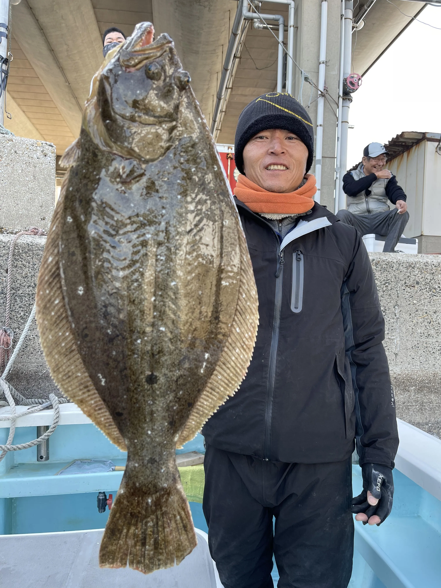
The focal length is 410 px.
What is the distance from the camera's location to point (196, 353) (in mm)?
1263

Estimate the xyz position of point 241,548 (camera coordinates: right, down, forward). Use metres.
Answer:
(0.09, 1.12, 1.83)

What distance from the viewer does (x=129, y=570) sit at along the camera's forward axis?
213 cm

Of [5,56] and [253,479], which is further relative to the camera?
[5,56]

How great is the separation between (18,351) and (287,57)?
265 inches

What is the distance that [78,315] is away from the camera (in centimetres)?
125

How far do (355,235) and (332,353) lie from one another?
1.91ft

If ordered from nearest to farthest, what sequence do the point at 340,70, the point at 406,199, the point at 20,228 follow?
the point at 20,228
the point at 340,70
the point at 406,199

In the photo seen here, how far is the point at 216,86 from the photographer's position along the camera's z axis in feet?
36.2

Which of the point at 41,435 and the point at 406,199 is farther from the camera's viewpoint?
the point at 406,199

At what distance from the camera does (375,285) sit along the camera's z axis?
1.89 m

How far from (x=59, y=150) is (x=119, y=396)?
2184 cm

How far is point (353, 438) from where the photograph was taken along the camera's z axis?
1.83m

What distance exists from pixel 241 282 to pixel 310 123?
1096 mm

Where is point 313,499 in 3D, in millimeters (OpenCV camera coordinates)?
(397, 874, 1762)

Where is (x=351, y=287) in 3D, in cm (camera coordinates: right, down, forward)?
(60, -3, 189)

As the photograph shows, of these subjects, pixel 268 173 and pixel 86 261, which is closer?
pixel 86 261

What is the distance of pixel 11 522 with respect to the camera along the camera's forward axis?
3070 millimetres

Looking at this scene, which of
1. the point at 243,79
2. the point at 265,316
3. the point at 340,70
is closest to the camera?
the point at 265,316

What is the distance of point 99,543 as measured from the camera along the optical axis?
2311 mm

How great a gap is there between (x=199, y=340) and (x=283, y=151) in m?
1.04

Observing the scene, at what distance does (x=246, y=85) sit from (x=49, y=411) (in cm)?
1210

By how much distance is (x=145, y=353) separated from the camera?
121 cm
